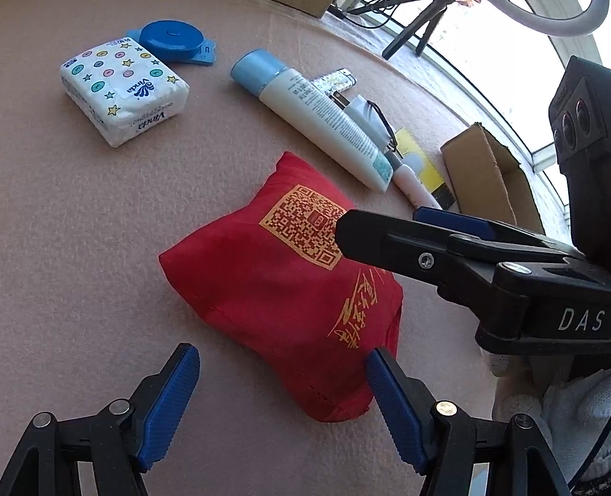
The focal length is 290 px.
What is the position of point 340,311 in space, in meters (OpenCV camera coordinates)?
(0.014, 0.025, 0.113)

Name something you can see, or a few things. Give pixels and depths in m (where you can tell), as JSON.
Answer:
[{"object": "pink table cover", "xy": [21, 255]}, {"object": "red bag", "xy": [282, 279], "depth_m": 0.112}]

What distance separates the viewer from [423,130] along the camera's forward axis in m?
0.321

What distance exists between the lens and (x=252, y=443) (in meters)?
0.120

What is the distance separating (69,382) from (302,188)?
0.142 m

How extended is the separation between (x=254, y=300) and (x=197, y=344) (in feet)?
0.140

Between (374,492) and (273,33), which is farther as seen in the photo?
(273,33)

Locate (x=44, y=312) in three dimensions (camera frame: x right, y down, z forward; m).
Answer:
(-0.118, 0.027, 0.091)

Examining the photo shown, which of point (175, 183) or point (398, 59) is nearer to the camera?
point (175, 183)

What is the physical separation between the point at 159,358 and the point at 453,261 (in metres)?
0.124

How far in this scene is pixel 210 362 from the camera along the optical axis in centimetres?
12.5

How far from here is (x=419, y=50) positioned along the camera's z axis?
45.7 cm

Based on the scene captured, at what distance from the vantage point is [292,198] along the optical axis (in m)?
0.128

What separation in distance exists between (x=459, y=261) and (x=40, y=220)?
0.178m

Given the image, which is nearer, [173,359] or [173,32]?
[173,359]

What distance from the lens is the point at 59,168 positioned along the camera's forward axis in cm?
11.2

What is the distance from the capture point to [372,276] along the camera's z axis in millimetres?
131

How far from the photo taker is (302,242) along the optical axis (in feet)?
0.388
